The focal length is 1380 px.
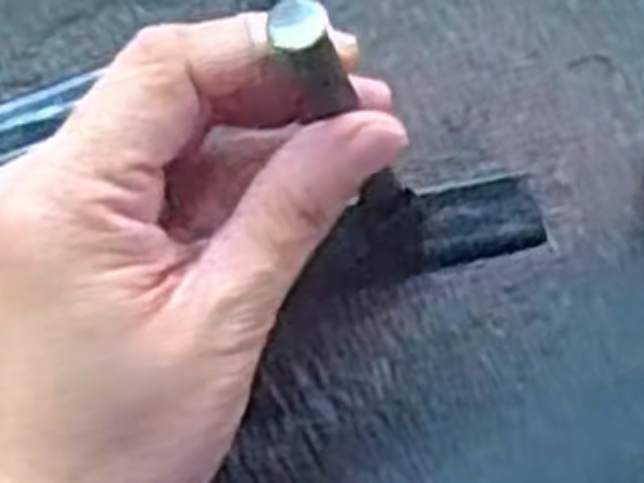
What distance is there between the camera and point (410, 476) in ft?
1.103

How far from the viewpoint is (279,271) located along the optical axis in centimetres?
29.3

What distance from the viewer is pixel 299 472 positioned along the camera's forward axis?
336 mm

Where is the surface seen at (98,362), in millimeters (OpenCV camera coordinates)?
(-43, 23, 273)

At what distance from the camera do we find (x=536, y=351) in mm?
343

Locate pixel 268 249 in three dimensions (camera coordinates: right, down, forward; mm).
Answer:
(-11, 2, 290)

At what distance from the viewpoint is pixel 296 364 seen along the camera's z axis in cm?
34.4

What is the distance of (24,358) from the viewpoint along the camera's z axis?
0.273 metres

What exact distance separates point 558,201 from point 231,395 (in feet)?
0.361

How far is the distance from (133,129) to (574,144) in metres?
0.136

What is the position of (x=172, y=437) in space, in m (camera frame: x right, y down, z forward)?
(-0.030, 0.040, 0.283)

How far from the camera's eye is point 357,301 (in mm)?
348

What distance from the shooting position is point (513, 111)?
0.363m

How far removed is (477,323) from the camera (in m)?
0.346
